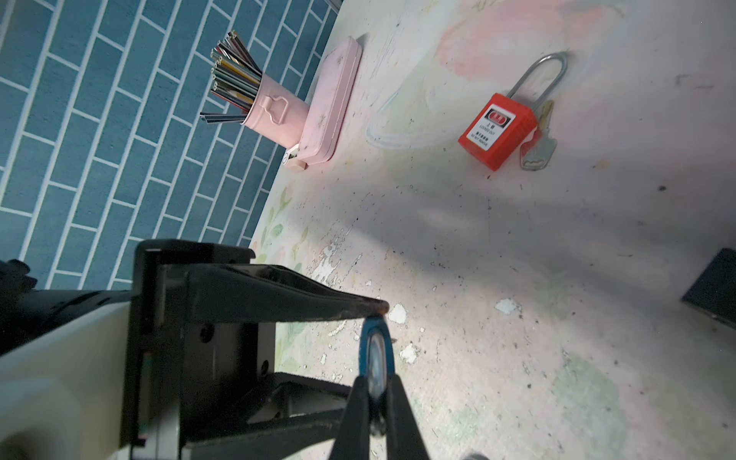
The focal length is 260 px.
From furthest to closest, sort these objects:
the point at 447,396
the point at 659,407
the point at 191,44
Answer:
1. the point at 191,44
2. the point at 447,396
3. the point at 659,407

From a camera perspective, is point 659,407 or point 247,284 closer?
point 247,284

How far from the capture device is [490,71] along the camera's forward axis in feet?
0.815

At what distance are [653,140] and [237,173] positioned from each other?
689 millimetres

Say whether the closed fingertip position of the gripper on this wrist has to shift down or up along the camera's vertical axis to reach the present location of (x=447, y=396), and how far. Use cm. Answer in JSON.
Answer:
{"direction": "down", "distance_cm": 6.2}

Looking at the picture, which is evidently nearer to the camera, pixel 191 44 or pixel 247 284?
pixel 247 284

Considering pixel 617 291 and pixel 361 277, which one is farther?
pixel 361 277

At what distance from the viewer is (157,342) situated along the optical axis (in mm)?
100

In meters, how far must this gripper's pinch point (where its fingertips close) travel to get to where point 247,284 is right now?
0.061

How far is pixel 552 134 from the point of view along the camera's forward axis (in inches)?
7.63

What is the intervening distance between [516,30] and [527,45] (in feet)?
0.083

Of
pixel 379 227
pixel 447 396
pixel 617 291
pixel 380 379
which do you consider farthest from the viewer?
pixel 379 227

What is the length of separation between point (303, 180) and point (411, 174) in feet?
0.894

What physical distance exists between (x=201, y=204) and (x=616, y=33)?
2.319 ft

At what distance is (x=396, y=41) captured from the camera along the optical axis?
380 millimetres

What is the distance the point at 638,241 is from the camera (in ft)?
0.481

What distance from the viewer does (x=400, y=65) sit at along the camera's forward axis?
35.7cm

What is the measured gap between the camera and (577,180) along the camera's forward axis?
175 millimetres

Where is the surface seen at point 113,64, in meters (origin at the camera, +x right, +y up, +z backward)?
(-0.459, 0.291, -0.457)

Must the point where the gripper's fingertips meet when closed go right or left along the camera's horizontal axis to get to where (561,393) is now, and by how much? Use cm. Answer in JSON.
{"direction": "right", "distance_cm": 11.2}

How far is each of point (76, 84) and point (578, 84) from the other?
713 millimetres

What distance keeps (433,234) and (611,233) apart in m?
0.126

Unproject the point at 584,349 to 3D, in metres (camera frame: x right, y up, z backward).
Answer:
(0.122, -0.059, -0.151)

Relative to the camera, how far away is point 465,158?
24.3cm

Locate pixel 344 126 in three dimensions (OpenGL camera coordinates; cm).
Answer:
(-4.9, 17.7, -42.8)

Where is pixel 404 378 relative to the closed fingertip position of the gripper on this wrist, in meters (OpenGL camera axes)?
(0.028, -0.064, -0.137)

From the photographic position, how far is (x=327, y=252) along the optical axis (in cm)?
37.2
